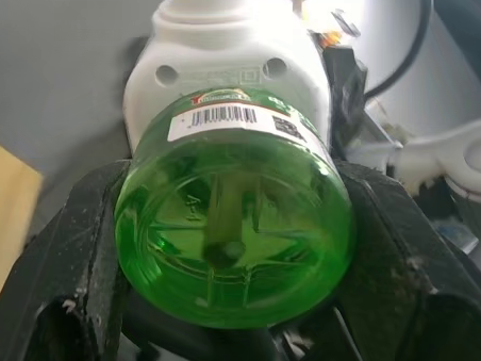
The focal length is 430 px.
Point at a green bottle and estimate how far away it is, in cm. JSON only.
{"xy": [234, 209], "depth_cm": 7.4}
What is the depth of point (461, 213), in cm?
27.3
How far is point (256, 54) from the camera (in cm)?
9.7
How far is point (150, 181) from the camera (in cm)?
7.2
